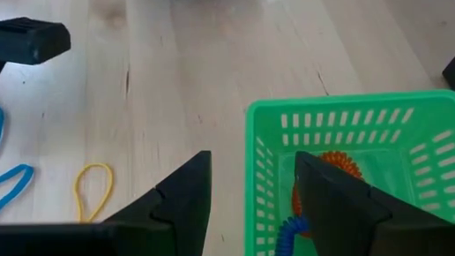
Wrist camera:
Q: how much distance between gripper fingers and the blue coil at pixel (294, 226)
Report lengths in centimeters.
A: roughly 8.0cm
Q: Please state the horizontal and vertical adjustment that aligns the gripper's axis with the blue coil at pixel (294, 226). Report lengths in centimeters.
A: 2.7cm to the right, then 6.4cm down
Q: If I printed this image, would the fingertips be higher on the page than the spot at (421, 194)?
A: yes
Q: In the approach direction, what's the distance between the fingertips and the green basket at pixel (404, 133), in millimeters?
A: roughly 68mm
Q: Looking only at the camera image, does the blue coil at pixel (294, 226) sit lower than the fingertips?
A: yes
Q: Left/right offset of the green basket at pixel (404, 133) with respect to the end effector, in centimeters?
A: 9.9cm to the right
